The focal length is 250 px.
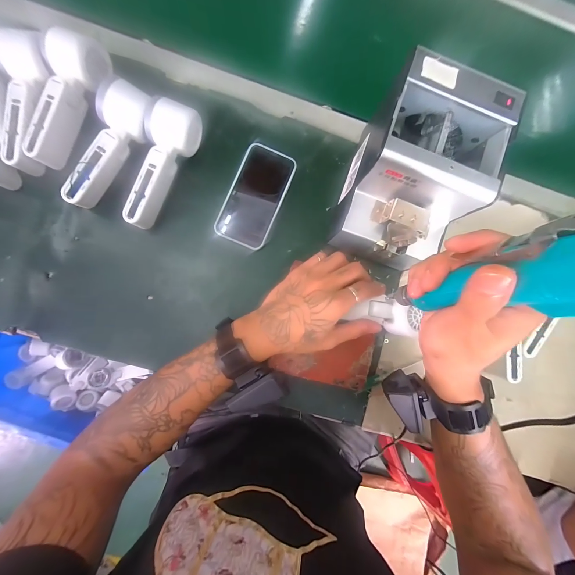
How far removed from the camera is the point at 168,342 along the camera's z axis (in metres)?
0.35

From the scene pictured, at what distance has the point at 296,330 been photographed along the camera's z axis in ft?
0.90

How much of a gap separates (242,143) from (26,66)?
10.26 inches

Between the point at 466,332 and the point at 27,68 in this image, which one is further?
the point at 27,68

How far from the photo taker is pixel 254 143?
365 millimetres

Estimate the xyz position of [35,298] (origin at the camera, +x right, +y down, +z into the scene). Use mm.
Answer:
(-331, 14, 333)

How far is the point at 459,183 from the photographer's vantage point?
24.7 cm

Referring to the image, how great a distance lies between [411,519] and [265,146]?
1387 millimetres

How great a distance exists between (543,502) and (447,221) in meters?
0.62

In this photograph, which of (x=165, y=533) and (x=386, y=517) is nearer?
(x=165, y=533)

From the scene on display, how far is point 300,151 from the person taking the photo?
14.78 inches

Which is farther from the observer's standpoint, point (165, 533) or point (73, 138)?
point (73, 138)

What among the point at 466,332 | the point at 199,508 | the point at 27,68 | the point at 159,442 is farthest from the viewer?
the point at 27,68

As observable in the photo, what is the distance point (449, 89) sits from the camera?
24.8 cm

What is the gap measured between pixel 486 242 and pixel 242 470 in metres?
0.40

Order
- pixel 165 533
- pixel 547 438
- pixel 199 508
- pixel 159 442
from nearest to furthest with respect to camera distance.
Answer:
pixel 165 533 → pixel 199 508 → pixel 159 442 → pixel 547 438

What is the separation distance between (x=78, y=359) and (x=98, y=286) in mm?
529

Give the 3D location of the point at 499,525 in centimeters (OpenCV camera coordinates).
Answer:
(20.5, 23.0, 24.5)

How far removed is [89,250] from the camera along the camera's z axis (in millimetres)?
337

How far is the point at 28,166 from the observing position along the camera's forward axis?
0.32 meters

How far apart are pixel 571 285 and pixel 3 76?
1.898ft

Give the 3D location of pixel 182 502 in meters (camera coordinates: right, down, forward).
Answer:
(-0.098, 0.203, 0.240)

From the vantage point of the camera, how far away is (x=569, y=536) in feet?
1.21
